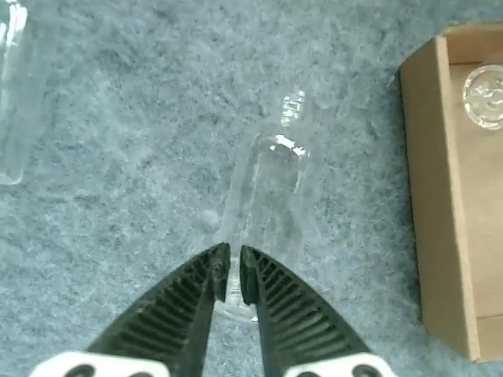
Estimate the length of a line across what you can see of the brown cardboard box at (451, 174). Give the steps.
Real size ~ 15.2 cm
Opposite edges: (451, 27), (451, 345)
Size in the image = 345 - 27 = 318 px
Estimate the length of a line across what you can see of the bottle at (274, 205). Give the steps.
Real size ~ 4.4 cm
Opposite edges: (226, 202), (305, 208)
Size in the image = sqrt((305 - 226)**2 + (208 - 202)**2) = 79 px
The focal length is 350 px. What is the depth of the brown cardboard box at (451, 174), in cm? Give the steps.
Distance from the camera = focal length * real size / size in the image = 350 * 15.2 / 318 = 16.7 cm
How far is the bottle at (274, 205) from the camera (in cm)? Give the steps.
Distance from the camera = focal length * real size / size in the image = 350 * 4.4 / 79 = 19.5 cm
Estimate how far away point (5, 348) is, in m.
0.187
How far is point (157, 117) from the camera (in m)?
0.193
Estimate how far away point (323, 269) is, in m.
0.199
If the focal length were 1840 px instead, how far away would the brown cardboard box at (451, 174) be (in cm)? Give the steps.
Distance from the camera = focal length * real size / size in the image = 1840 * 15.2 / 318 = 87.9 cm
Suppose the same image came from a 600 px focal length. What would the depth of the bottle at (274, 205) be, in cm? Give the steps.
Distance from the camera = focal length * real size / size in the image = 600 * 4.4 / 79 = 33.4 cm
